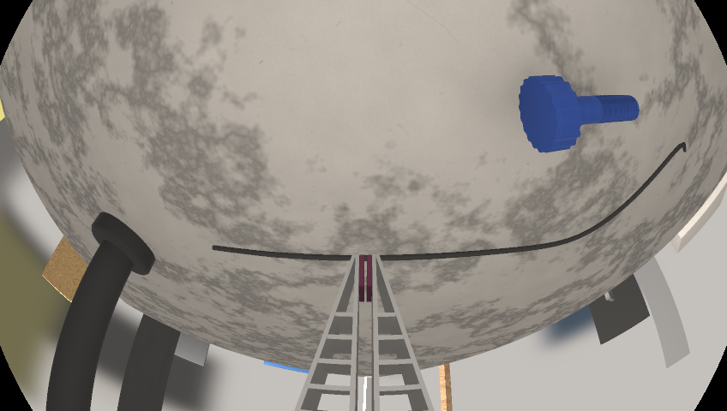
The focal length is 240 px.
[request] What distance is the bolt at 561,110 from the camera at?
[reply] 54 millimeters
[request] Out of the point at 613,145 and the point at 153,181, which is closer in?
[reply] The point at 613,145
[request] Compare the depth of the point at 263,260 and the point at 254,38; which is closer to the camera?
[reply] The point at 254,38
[request] Need the closer of the point at 367,321 and the point at 479,209 to the camera.
[reply] The point at 479,209
[request] i need the depth for the point at 374,211
[reply] 128 millimeters
[request] Estimate how far the bolt at 561,110 lies from the point at 153,181 in the physical scene.
[reply] 212 millimeters
